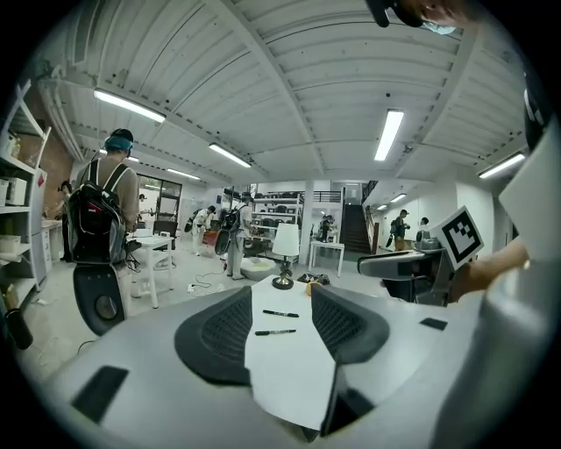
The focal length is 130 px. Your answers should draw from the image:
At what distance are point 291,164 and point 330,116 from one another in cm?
196.5

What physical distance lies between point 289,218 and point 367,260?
3.673 m

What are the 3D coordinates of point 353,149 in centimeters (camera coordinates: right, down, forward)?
(155.2, -160.7, 243.5)

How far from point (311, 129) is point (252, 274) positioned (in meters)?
2.906

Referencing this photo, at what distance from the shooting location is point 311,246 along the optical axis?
10.744ft

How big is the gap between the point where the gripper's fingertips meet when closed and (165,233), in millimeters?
2055

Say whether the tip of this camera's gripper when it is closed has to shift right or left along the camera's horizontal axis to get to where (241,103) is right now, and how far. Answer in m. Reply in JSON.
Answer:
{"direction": "left", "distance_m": 0.621}

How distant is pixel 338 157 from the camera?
286.6 cm

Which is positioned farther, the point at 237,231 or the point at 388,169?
the point at 388,169

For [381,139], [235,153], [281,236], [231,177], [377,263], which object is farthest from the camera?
[231,177]

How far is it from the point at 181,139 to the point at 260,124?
1.985m

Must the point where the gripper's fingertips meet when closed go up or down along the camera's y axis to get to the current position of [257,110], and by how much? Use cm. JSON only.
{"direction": "up", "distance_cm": 186.3}

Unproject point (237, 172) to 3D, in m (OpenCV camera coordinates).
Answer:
(-1.560, -1.843, 4.427)

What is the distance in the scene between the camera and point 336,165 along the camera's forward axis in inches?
129.26

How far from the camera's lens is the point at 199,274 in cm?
219.6

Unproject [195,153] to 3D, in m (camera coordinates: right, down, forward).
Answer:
(-2.389, -1.957, 3.015)

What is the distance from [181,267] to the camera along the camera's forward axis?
2.333m

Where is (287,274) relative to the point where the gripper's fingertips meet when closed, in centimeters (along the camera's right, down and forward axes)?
(2.5, 26.4, 67.9)

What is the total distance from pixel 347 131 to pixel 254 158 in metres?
2.396

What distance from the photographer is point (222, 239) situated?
216.8 cm

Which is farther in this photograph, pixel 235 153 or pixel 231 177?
pixel 231 177

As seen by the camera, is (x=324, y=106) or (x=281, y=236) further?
(x=324, y=106)

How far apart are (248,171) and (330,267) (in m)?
4.068

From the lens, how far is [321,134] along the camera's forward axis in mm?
2175

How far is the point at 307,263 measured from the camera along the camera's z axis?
3.773 m

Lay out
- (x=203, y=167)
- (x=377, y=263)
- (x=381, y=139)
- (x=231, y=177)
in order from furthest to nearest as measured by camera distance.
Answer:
1. (x=231, y=177)
2. (x=203, y=167)
3. (x=381, y=139)
4. (x=377, y=263)

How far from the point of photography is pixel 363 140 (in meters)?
2.069
